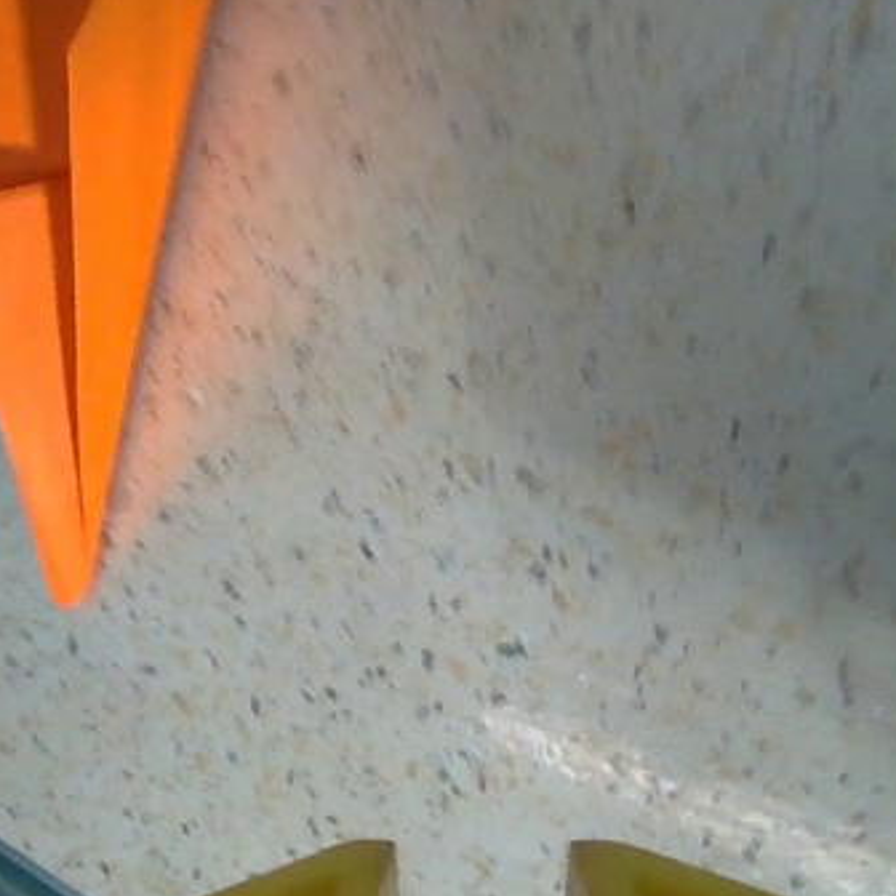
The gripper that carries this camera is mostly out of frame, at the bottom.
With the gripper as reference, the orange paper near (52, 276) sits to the left.
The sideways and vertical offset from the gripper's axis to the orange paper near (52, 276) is 8.6 cm left and 2.1 cm up.
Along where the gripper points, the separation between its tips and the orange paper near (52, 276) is 13.9 cm.
